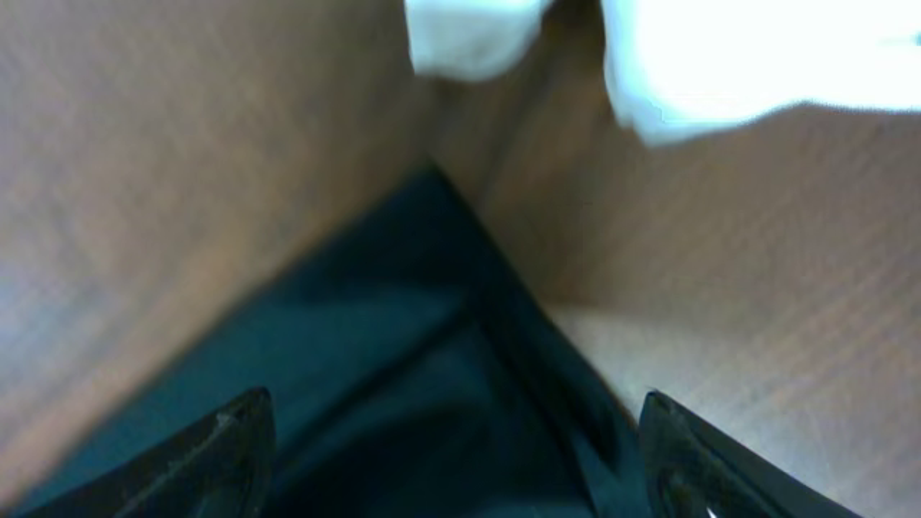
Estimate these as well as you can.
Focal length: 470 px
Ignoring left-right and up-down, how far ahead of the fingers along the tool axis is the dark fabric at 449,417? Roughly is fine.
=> Approximately 4cm.
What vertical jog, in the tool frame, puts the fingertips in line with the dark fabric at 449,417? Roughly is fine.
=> 4cm down.
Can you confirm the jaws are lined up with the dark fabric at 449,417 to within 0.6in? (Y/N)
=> N.
